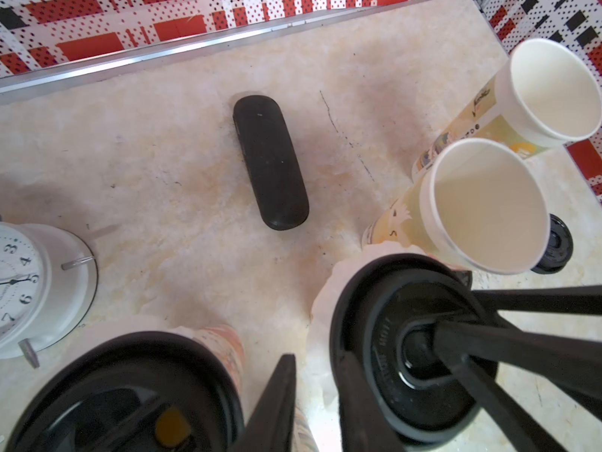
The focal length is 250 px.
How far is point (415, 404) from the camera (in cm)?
11.3
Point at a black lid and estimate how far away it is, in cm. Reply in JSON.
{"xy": [558, 253], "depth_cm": 35.5}
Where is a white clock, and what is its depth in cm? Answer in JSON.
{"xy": [19, 302], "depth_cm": 21.4}
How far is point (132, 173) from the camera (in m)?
0.295
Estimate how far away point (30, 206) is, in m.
0.269
